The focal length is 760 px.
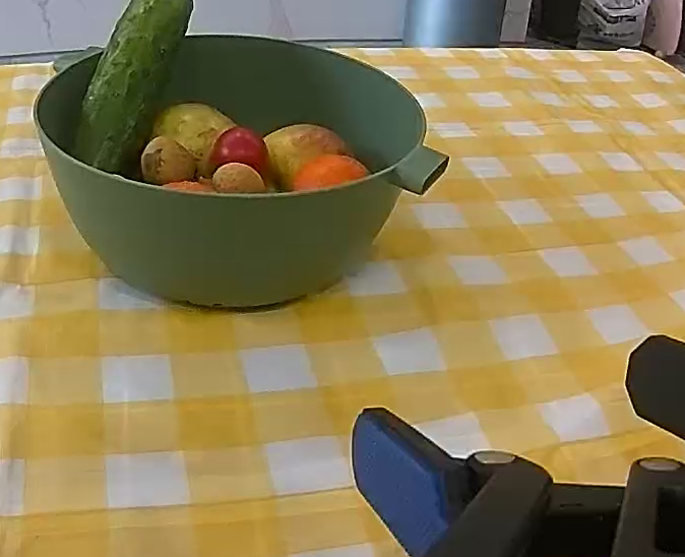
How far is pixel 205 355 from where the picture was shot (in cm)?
33.7

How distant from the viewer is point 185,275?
33.0 cm

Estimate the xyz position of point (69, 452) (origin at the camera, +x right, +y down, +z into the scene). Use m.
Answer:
(-0.105, 0.070, 0.279)

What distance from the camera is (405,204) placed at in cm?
46.5

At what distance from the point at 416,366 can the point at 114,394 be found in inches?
5.38

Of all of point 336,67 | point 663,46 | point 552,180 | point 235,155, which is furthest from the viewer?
point 663,46

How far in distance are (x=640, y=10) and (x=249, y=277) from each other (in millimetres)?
2231

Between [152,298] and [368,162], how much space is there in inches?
5.76

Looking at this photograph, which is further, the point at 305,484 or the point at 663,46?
the point at 663,46

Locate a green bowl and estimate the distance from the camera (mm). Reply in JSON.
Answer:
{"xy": [230, 244], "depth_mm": 312}

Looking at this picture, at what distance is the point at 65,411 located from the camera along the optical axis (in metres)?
0.296

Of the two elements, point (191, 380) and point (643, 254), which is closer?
point (191, 380)

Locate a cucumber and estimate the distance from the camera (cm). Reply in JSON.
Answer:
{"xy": [136, 70], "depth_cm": 37.8}

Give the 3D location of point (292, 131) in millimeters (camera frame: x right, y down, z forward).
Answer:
(-25, -77, 394)

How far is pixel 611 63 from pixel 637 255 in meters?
0.386

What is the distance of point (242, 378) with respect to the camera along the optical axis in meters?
0.330

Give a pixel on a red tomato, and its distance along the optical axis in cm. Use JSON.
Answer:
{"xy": [238, 147], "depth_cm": 37.1}

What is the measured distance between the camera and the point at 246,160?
0.372 m

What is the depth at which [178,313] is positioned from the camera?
356 mm

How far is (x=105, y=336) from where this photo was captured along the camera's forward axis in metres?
0.336
